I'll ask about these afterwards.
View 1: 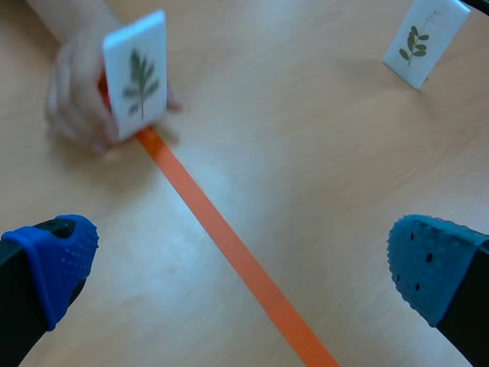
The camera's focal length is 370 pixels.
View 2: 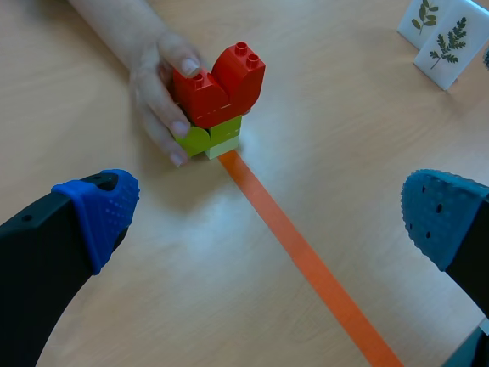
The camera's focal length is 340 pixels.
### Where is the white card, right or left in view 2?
right

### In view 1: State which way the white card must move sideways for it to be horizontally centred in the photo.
right

